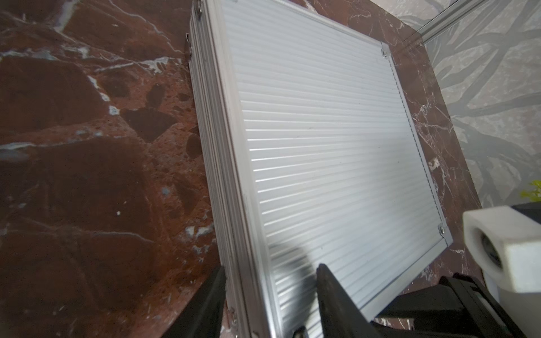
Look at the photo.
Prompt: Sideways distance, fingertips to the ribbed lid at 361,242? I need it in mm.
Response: Roughly 58 millimeters right.

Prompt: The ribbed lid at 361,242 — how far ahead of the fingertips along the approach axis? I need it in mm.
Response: Roughly 25 millimeters ahead of the tips.

